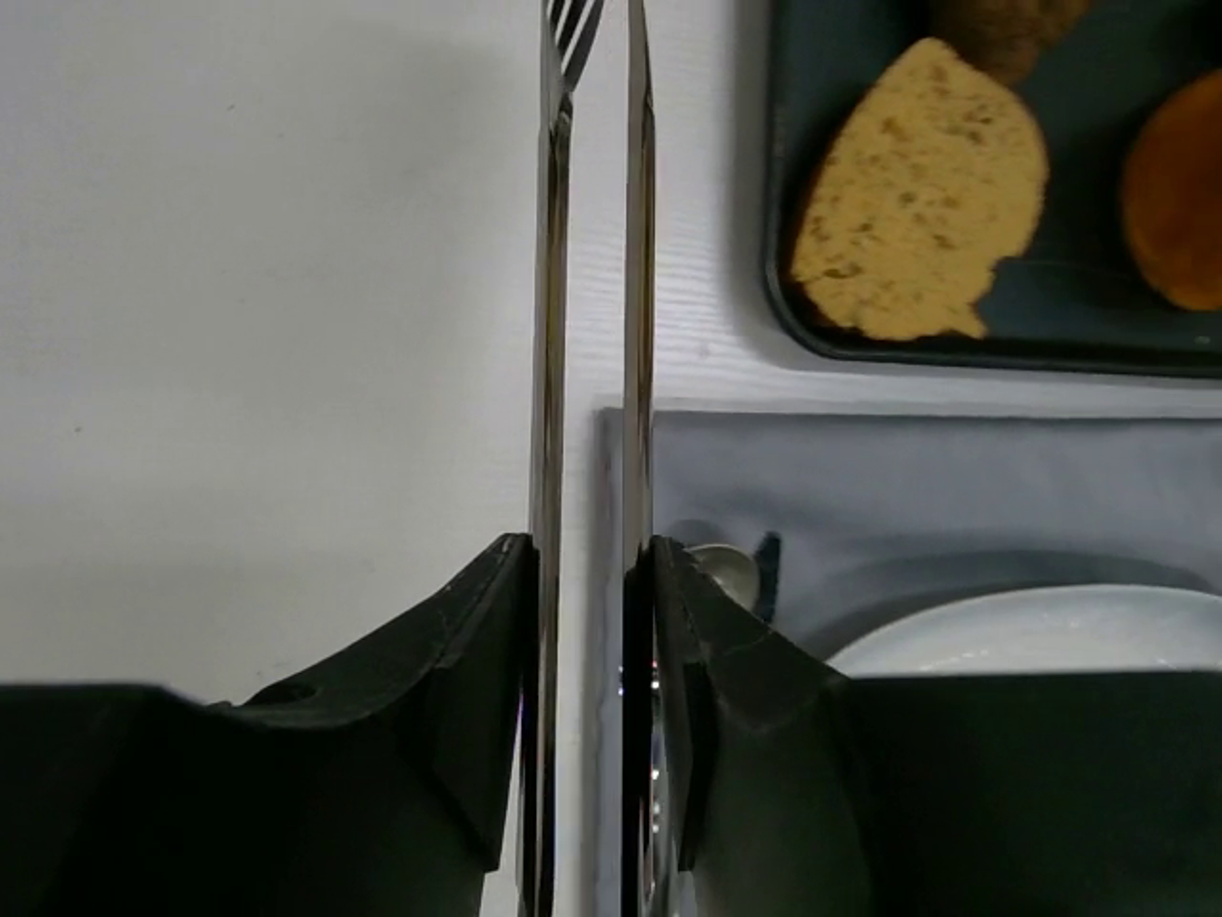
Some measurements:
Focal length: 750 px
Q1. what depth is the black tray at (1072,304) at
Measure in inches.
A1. 13.8 in

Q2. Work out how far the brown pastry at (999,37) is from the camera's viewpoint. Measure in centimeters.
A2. 29.7 cm

